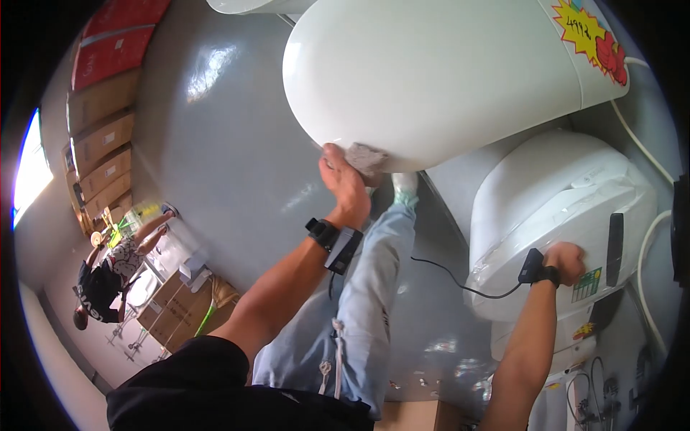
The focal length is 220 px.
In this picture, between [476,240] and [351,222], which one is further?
[476,240]

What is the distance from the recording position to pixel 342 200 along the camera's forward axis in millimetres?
372

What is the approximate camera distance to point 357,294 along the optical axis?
50.0 centimetres

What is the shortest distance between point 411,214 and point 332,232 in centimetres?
56.2

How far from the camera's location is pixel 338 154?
37.2 centimetres

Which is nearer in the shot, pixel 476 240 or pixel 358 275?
pixel 358 275

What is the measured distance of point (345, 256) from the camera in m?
0.318

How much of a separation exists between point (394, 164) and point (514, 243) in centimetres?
33.2

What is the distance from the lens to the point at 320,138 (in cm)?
37.7

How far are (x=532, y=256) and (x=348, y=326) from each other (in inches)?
16.35

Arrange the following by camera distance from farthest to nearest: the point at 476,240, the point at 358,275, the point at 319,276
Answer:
the point at 476,240, the point at 358,275, the point at 319,276

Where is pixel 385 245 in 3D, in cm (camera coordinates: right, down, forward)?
(8.9, 3.8, 59.0)

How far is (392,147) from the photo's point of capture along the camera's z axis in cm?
34.9

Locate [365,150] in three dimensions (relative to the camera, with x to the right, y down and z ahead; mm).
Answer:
(21, -131, 345)

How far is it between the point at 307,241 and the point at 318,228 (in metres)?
0.028

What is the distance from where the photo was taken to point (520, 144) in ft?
1.934

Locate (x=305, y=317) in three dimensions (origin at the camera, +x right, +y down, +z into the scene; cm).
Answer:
(-11.3, 21.0, 50.5)

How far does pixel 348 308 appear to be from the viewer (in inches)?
19.41

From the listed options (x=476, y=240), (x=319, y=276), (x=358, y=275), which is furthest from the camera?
(x=476, y=240)

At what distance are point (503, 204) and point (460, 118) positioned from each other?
31.8 cm

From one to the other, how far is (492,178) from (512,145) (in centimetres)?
15.8

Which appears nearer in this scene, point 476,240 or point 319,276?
point 319,276

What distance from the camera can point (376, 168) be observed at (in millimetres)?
350
